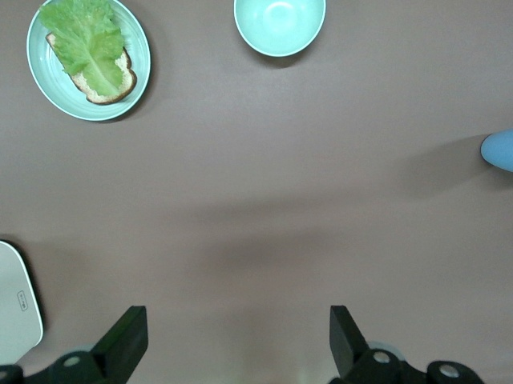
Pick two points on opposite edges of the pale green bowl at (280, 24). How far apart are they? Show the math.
Real size: about 12.3 cm
Opposite edges: (238, 28), (320, 28)
Apparent size = 320 - 238 = 82 px
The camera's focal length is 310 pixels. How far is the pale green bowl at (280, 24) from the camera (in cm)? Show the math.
Depth = focal length * real size / apparent size = 310 * 12.3 / 82 = 46.5 cm
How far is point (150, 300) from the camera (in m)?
0.61
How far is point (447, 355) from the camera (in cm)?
62.4
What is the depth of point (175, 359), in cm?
63.8
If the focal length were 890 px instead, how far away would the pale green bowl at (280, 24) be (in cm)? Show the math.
Depth = focal length * real size / apparent size = 890 * 12.3 / 82 = 133.5 cm
